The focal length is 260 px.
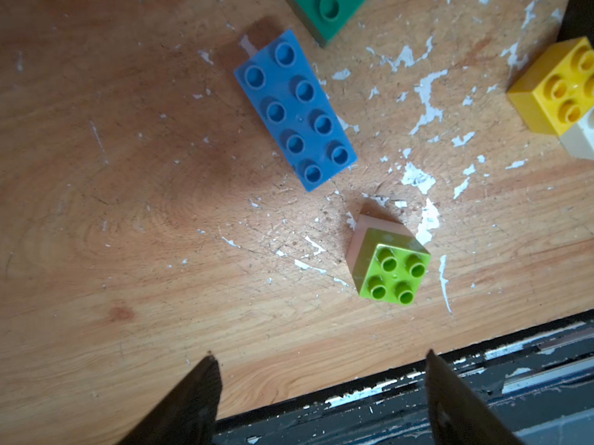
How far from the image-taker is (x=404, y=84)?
0.459 feet

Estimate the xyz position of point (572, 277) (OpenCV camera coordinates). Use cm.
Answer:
(21.4, 4.0, 18.8)

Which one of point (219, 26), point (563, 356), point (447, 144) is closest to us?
point (219, 26)

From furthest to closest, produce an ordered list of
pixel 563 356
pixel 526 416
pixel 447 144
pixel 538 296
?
pixel 526 416 → pixel 563 356 → pixel 538 296 → pixel 447 144

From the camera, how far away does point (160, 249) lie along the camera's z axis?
6.76 inches

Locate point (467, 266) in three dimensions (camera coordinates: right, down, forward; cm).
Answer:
(12.4, 3.0, 18.2)

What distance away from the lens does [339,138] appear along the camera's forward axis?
0.428 feet

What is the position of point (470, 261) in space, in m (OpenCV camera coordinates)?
(0.126, 0.026, 0.180)

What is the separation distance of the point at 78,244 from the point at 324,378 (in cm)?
19.3

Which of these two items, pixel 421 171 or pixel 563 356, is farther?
pixel 563 356

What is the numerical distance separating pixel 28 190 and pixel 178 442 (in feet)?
0.518

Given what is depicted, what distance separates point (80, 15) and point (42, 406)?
25.1 centimetres

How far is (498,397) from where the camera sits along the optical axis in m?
0.237

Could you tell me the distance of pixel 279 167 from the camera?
155 mm

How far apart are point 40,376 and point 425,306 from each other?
282mm

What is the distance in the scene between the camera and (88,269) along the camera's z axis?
0.176 metres

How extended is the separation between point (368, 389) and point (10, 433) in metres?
0.282

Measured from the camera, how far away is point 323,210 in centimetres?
16.5

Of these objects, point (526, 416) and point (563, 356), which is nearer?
point (563, 356)

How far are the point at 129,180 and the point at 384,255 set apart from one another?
0.475 ft

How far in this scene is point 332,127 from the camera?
0.126 m

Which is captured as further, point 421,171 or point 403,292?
point 421,171

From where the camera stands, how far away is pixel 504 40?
0.133 metres
